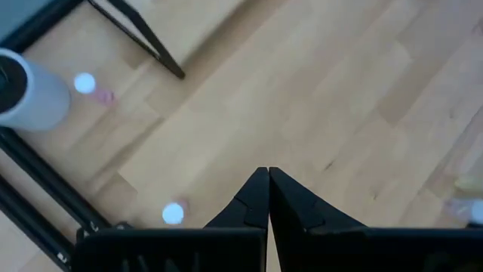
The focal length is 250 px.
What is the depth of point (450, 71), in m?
0.428
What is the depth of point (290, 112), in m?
0.400
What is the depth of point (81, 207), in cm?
34.4
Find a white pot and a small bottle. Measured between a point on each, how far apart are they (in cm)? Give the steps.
White pot: at (39, 110), depth: about 33.3 cm
Small bottle: at (84, 80), depth: about 32.5 cm
Gap in the image plane: about 7.9 cm
Depth gap = 33.3 - 32.5 = 0.8 cm
Total distance = sqrt(gap in the image plane^2 + depth gap^2) = sqrt(7.9^2 + 0.8^2) = 7.9 cm
